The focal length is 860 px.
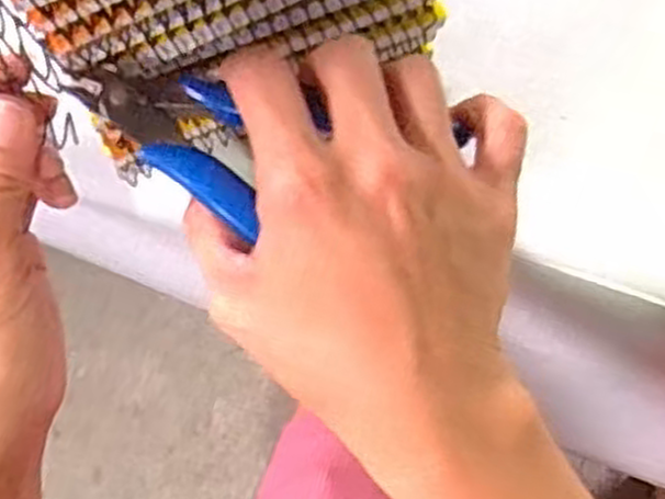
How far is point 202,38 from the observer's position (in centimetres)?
28.2

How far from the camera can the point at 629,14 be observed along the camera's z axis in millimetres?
354

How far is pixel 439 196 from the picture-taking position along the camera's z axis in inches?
9.23

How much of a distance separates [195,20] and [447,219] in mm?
106

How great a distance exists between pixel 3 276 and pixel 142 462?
0.881m

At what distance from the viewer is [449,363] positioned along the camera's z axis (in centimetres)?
22.9

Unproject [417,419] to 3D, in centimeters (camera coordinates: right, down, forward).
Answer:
(2.3, 4.5, 22.7)

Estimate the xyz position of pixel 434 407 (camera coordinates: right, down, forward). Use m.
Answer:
(0.027, 0.042, 0.226)

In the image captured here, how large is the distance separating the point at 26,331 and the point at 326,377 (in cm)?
9.7

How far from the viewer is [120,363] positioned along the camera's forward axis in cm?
112.2

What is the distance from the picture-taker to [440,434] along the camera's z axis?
22.6cm

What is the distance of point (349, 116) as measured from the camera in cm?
23.9

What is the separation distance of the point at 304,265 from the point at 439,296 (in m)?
0.037

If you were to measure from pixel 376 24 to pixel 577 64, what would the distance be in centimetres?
8.9

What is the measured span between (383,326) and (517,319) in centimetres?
14.7

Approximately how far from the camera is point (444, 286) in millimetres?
234

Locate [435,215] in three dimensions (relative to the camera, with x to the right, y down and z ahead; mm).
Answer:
(28, -9, 233)

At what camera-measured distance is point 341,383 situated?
0.234 metres

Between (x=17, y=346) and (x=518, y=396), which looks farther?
(x=17, y=346)
